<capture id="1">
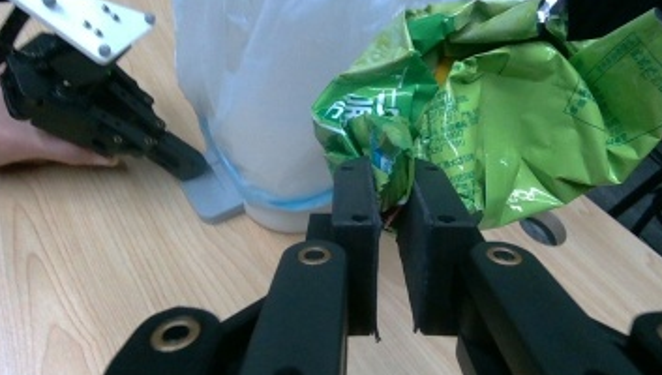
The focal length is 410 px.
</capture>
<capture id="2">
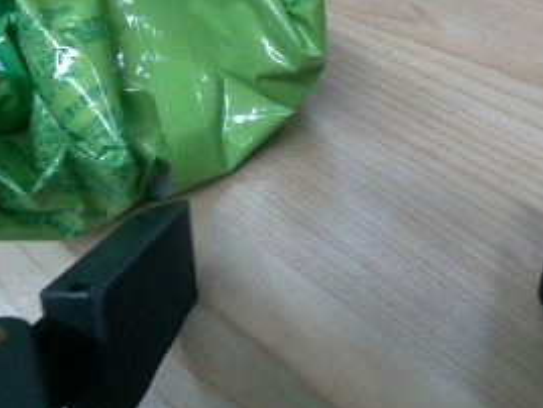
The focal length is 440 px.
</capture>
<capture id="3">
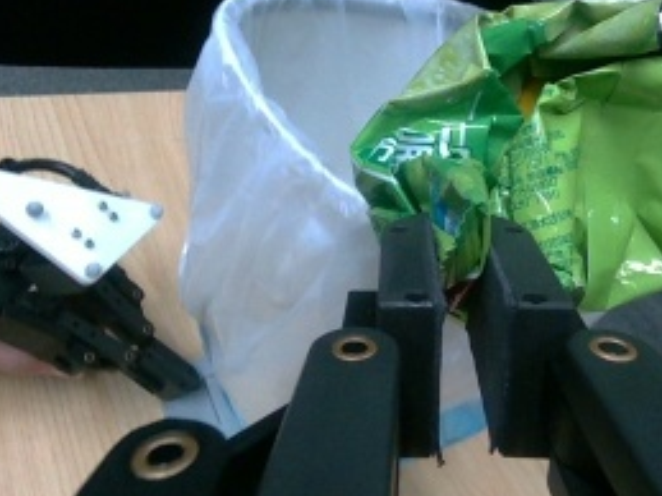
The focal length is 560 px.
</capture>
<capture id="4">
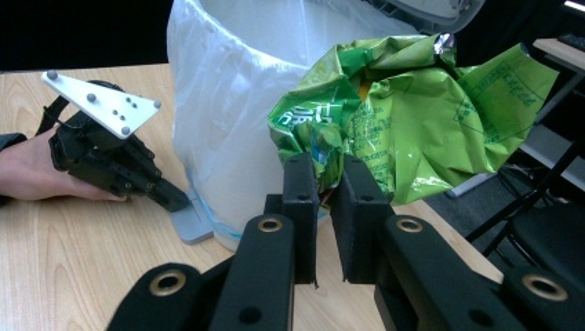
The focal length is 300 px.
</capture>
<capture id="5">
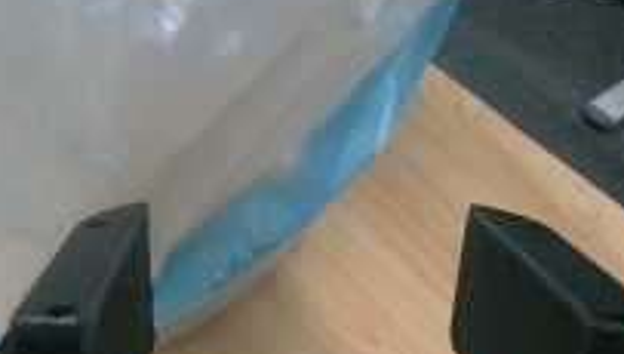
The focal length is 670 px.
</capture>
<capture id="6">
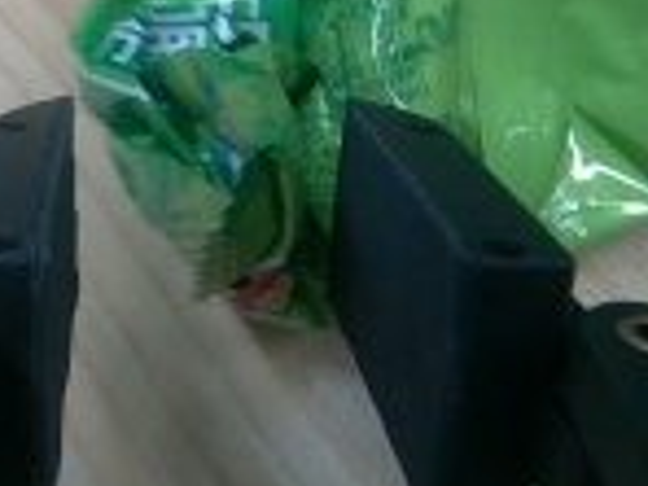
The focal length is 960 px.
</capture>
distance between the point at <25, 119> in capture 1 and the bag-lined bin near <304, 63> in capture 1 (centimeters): 20.6
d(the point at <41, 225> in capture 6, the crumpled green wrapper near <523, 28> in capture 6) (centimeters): 8.9
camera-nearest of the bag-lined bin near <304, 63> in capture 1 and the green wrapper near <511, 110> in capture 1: green wrapper
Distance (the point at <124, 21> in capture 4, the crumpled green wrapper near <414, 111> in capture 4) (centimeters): 140.6
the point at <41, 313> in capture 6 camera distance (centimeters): 7.1
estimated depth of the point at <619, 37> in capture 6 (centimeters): 14.0
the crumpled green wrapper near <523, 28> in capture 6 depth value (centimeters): 14.1
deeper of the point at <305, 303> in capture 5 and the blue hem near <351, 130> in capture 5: point at <305, 303> in capture 5
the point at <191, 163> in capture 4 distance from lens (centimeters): 29.0
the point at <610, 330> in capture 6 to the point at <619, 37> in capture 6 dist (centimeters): 7.5
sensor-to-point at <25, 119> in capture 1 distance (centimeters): 27.2
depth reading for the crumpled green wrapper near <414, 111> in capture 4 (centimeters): 12.7
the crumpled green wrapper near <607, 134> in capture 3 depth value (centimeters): 12.1
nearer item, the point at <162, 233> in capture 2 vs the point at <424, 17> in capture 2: point at <162, 233> in capture 2
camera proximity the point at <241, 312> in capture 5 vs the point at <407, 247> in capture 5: point at <241, 312> in capture 5
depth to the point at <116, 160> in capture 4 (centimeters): 30.5
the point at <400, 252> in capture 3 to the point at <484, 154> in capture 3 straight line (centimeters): 4.1
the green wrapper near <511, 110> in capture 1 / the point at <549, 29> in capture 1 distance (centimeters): 2.5
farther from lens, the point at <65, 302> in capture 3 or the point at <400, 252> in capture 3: point at <65, 302> in capture 3
